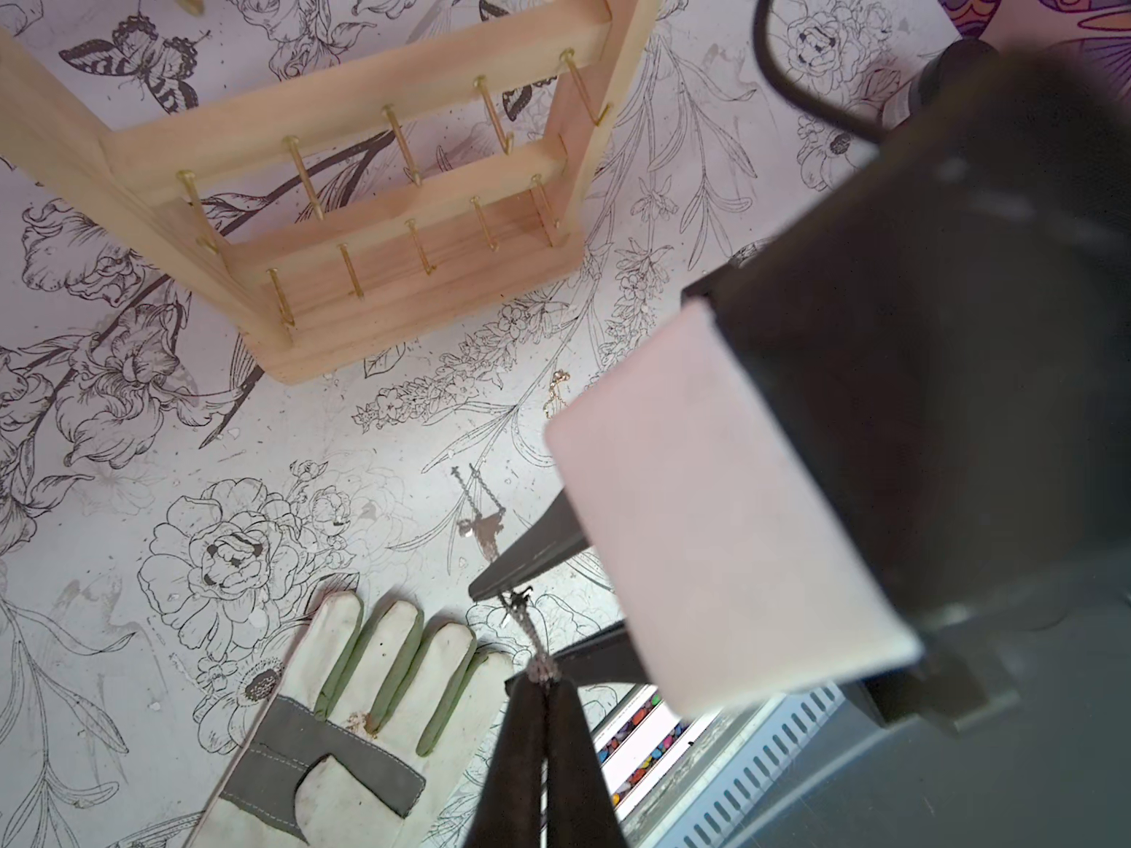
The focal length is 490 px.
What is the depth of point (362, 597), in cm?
35.0
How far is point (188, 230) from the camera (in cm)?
22.1
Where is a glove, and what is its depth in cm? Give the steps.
Location: (368, 733)
Edges: (261, 717), (436, 815)
Size in the image = √((436 − 261)² + (815 − 717)²) = 201 px
Physical size ≈ 13.6 cm
Depth = focal length × physical size / size in the image = 490 × 13.6 / 201 = 33.2 cm
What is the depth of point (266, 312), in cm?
29.1
